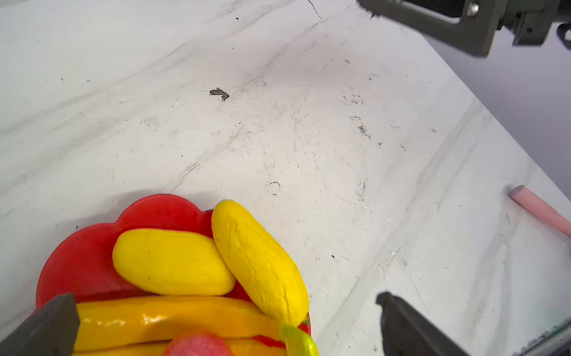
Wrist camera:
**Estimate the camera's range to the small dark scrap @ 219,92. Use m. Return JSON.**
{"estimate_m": 0.471}

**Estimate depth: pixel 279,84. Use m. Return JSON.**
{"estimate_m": 0.531}

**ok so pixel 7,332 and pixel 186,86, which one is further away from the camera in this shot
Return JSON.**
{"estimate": "pixel 186,86"}

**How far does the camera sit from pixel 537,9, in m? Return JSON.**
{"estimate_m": 0.188}

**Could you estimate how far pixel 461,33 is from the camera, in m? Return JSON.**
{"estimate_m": 0.193}

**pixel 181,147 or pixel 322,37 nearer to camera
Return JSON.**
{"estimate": "pixel 181,147"}

